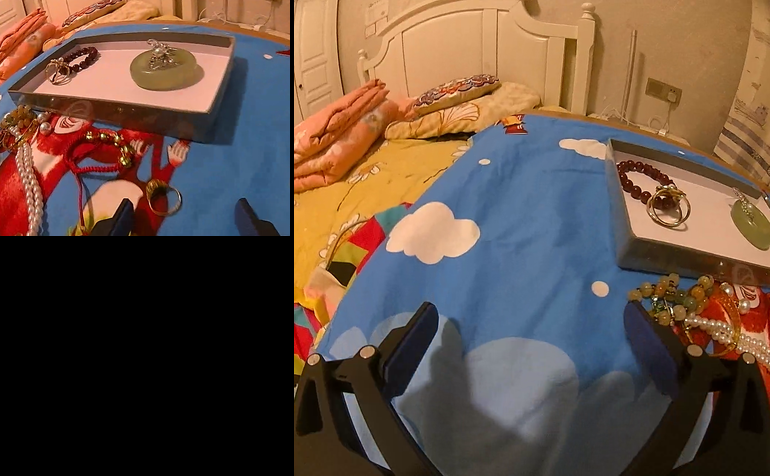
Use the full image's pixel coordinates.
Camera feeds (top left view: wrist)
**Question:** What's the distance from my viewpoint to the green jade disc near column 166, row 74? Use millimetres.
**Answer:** 206 mm

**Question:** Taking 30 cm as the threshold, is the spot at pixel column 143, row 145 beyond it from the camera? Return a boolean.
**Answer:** false

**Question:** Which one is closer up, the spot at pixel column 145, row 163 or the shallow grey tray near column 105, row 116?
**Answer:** the spot at pixel column 145, row 163

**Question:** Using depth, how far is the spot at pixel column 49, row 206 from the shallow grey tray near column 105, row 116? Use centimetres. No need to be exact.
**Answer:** 9 cm

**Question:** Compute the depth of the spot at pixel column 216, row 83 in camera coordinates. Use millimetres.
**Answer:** 208 mm

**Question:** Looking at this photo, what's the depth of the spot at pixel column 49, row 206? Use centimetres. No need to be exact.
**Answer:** 14 cm

